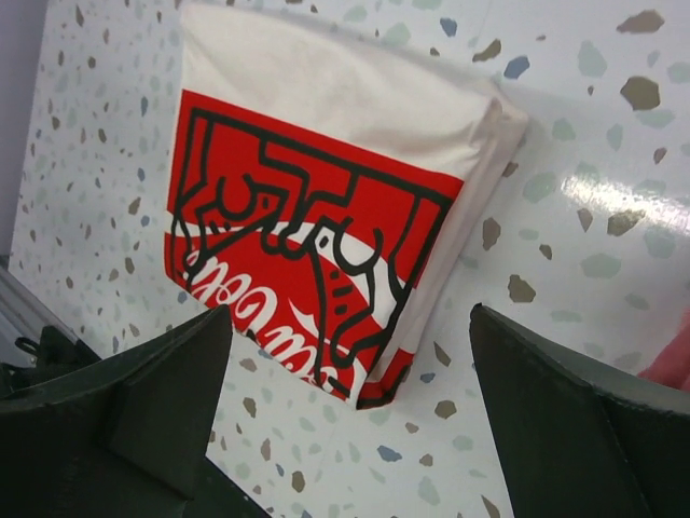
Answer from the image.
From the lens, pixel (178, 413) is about 10 cm away.
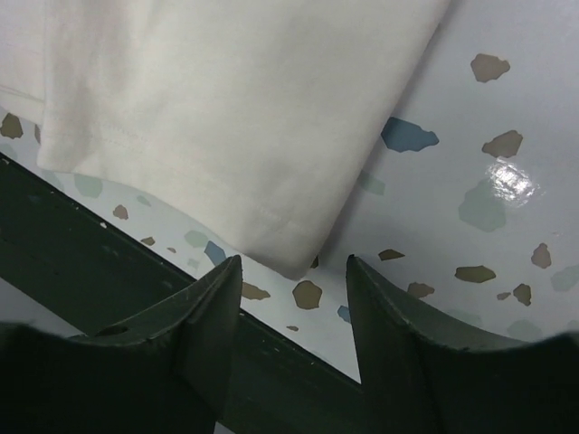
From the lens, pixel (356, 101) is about 12 cm away.
